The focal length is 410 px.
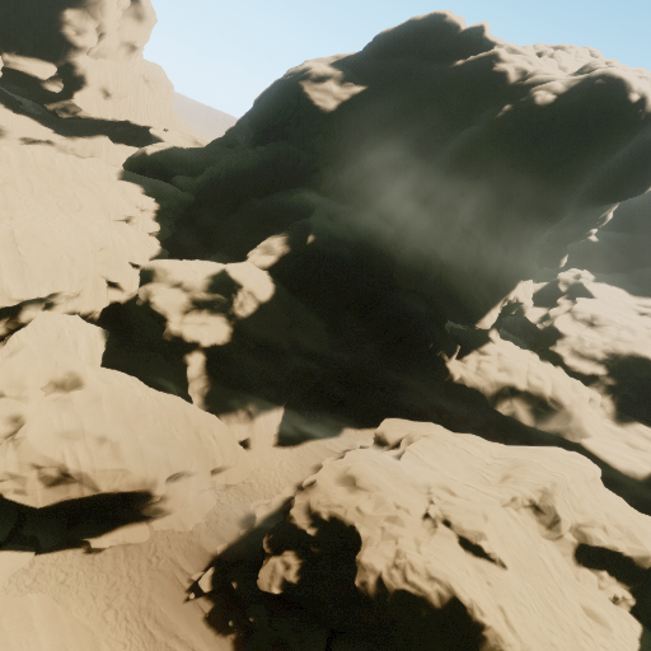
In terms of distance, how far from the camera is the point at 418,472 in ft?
72.8

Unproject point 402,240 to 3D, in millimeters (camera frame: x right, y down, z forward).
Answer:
(7800, -8572, 40096)

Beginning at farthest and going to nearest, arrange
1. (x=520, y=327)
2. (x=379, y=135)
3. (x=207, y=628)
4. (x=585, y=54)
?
1. (x=585, y=54)
2. (x=520, y=327)
3. (x=379, y=135)
4. (x=207, y=628)

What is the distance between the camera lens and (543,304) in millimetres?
50506

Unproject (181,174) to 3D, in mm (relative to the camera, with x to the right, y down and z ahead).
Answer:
(-17510, -18568, 50389)

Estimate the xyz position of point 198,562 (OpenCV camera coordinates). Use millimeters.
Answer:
(-6405, 12096, 21861)

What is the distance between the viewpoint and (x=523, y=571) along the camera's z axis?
17517mm

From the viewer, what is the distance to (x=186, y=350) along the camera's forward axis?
2777 centimetres

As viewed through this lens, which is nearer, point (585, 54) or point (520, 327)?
point (520, 327)

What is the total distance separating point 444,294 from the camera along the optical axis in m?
36.4

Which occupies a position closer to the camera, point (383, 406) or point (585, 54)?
point (383, 406)

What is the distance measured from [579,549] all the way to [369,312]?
21918mm

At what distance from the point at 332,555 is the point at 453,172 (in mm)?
33476

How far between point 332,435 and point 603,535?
1864 centimetres

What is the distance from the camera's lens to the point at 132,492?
22310 millimetres

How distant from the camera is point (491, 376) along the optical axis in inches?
1446

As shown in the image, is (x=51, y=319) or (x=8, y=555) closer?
(x=8, y=555)

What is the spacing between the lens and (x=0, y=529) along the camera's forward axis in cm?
2186

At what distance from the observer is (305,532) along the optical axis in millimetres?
20512

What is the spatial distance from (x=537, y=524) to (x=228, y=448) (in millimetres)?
17800

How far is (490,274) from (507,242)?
11.8 feet

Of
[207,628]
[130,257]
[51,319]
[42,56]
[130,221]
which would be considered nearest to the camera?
[207,628]

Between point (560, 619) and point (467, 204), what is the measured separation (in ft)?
107
